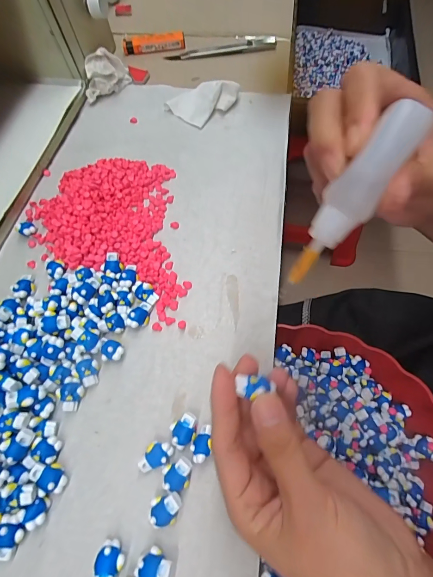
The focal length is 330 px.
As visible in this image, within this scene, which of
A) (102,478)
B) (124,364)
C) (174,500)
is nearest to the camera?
(174,500)

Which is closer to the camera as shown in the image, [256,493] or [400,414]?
[256,493]

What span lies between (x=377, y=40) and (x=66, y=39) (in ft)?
2.715

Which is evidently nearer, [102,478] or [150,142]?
[102,478]

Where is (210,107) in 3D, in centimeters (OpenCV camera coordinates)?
(-0.6, -20.0, 35.5)

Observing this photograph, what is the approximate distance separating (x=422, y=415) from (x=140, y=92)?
0.446 meters

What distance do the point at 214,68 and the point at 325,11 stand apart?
1.958 feet

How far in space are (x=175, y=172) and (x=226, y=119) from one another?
0.097 meters

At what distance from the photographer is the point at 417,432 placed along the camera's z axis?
0.264 m

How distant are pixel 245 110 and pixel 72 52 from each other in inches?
7.86

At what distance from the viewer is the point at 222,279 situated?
268 millimetres

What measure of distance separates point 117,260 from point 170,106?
206 millimetres

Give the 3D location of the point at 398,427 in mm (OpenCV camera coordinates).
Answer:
(152, 116, 270)

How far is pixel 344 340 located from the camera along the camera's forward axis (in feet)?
0.940

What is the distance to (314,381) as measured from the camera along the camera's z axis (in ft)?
0.924

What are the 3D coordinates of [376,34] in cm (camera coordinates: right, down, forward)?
(41.1, -65.2, 80.8)

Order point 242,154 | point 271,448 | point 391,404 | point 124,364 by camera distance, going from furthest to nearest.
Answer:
point 242,154 → point 391,404 → point 124,364 → point 271,448

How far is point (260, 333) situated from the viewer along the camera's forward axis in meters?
0.247

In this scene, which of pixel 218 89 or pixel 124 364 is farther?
pixel 218 89

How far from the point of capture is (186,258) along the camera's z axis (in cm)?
28.0

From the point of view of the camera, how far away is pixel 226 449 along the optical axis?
161 millimetres

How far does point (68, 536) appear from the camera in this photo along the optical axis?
0.200 meters

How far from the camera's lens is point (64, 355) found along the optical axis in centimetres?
23.5
